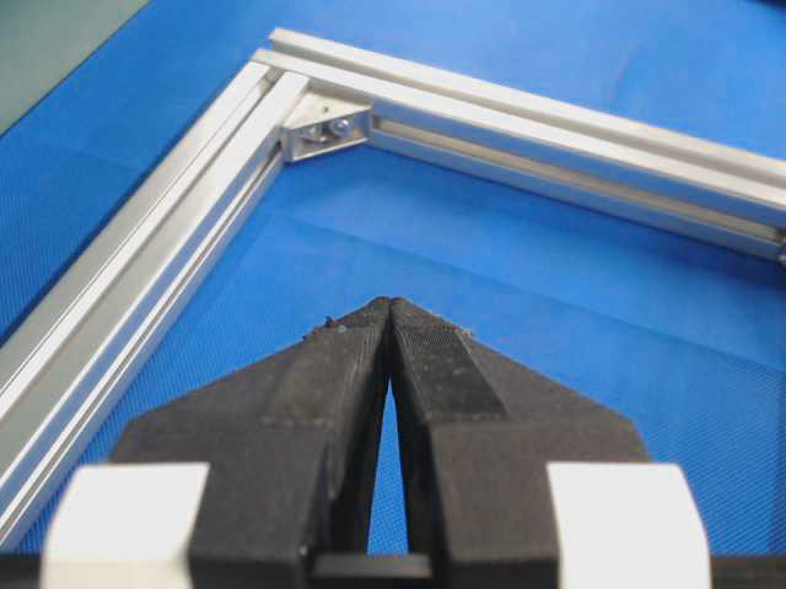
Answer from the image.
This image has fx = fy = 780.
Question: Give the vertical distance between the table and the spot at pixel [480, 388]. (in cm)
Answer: approx. 15.8 centimetres

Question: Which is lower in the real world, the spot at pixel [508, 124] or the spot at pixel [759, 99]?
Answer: the spot at pixel [759, 99]

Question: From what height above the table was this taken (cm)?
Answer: approx. 22.5 centimetres

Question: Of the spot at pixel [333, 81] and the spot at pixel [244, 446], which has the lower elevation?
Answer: the spot at pixel [333, 81]

